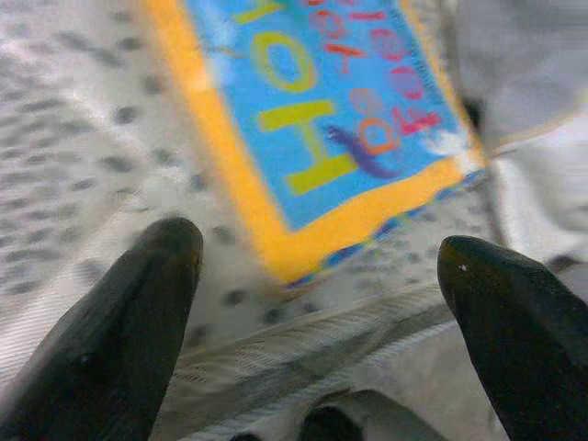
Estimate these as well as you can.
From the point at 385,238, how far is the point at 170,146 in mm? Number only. 98
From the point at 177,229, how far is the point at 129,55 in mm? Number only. 74
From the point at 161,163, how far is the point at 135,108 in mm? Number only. 20
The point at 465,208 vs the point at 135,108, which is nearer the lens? point at 135,108
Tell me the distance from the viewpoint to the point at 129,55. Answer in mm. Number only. 125
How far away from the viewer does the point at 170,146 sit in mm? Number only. 123
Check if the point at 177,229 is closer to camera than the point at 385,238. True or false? True
